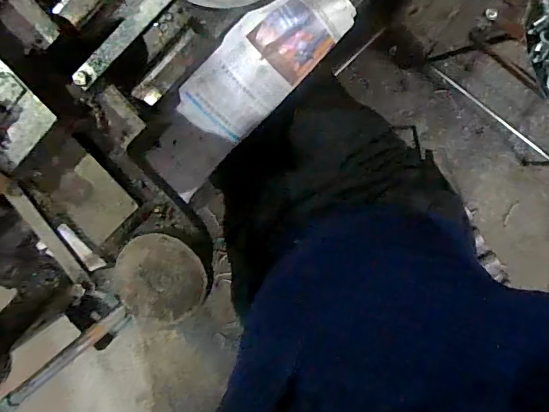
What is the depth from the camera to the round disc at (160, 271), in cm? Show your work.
Edge pixels: (111, 279), (210, 279)
Real size across the line of sight ≈ 10.4 cm
Size in pixels = 210 − 111 = 99 px
Focal length ≈ 420 px
Depth = focal length × real size / size in pixels = 420 × 10.4 / 99 = 44.1 cm
